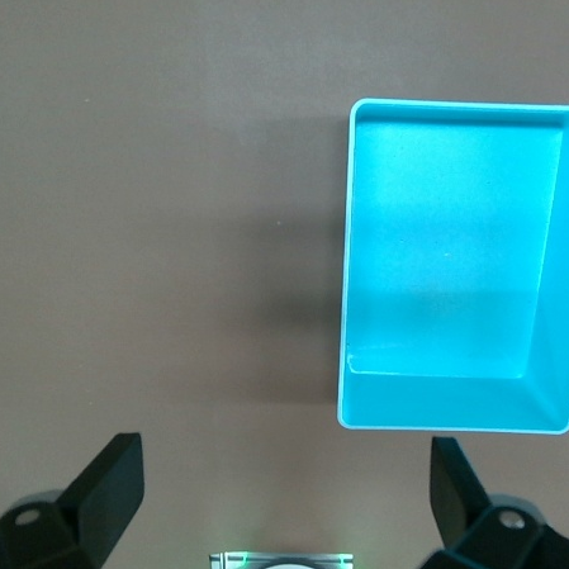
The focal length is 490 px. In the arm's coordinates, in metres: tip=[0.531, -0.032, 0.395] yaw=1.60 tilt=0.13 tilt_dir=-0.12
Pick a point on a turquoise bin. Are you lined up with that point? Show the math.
Turquoise bin: pixel (479, 204)
Spot straight below the gripper: (316, 238)
Error right in the picture ≈ 0.179 m
Error up in the picture ≈ 0.037 m
Picture right, in the arm's axes = (cos(yaw), sin(yaw)) = (cos(1.60), sin(1.60)) = (-0.029, 1.000)
Picture up, in the arm's axes = (-sin(yaw), cos(yaw)) = (-1.000, -0.029)
Move = error right · picture right + error up · picture up = 0.179 · (-0.029, 1.000) + 0.037 · (-1.000, -0.029) = (-0.042, 0.178) m
Goal = tip + move = (0.531, -0.032) + (-0.042, 0.178) = (0.489, 0.146) m
Length of the move = √((-0.042)² + 0.178²) = 0.183 m
Lined up (within 0.02 m)? 0.183 ≥ 0.02, so no
